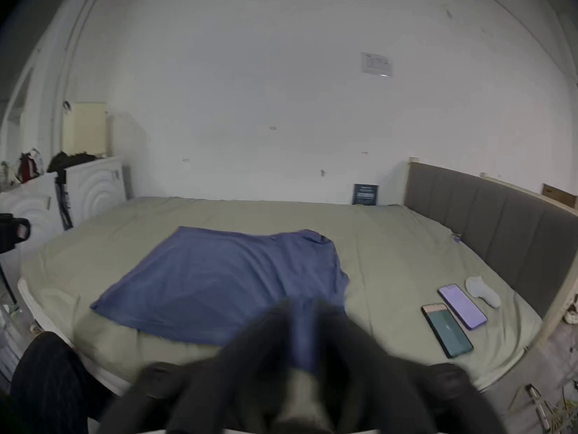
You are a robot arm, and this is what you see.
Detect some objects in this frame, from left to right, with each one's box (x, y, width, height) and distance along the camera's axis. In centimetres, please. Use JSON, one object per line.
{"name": "dark blue box", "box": [352, 184, 26, 22], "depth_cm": 132.9}
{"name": "black smartphone", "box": [422, 303, 51, 55], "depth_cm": 28.3}

